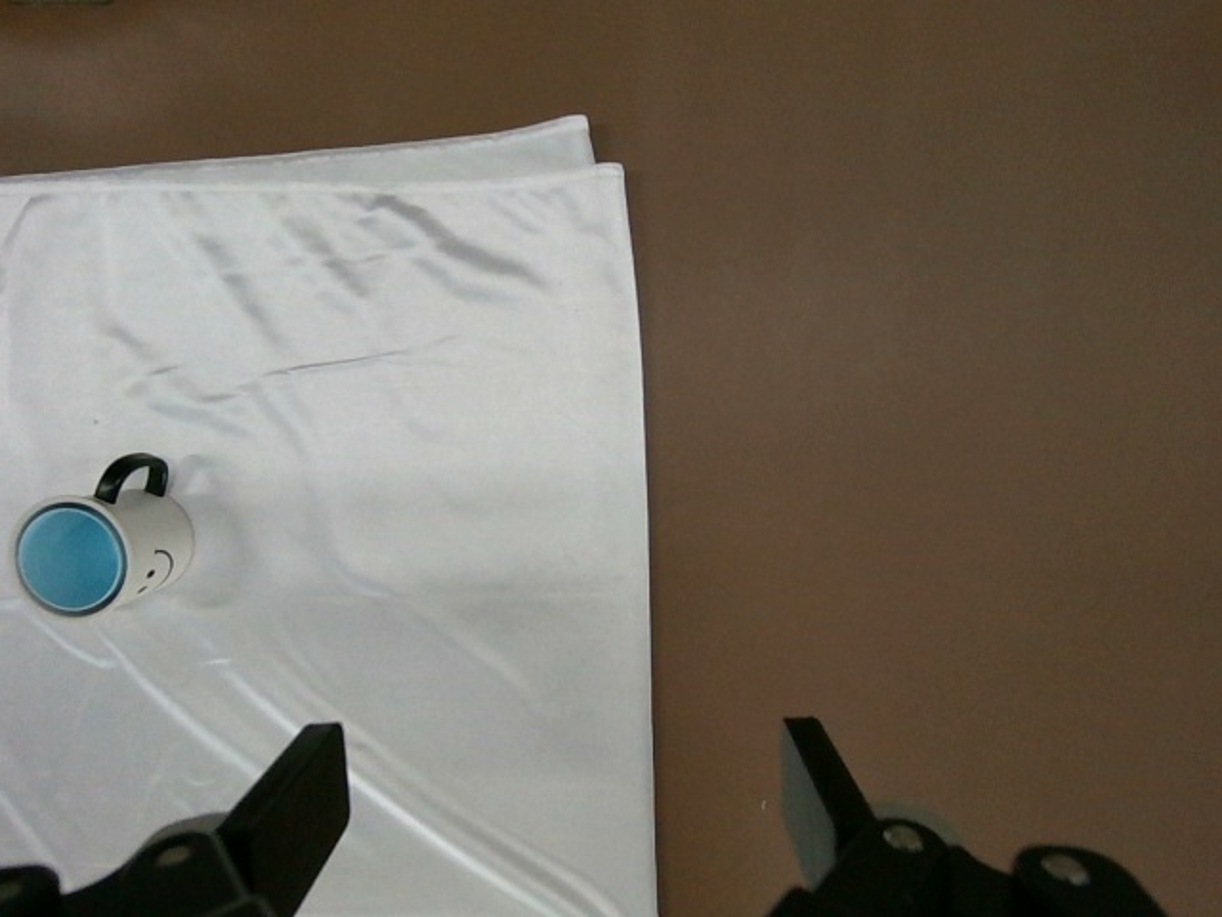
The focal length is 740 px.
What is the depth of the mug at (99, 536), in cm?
54.7
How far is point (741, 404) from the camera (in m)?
0.592
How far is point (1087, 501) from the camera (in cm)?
58.5
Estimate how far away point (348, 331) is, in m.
0.599
